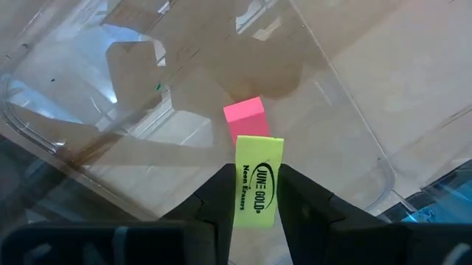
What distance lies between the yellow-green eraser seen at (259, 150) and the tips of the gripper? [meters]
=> Close to 0.019 meters.
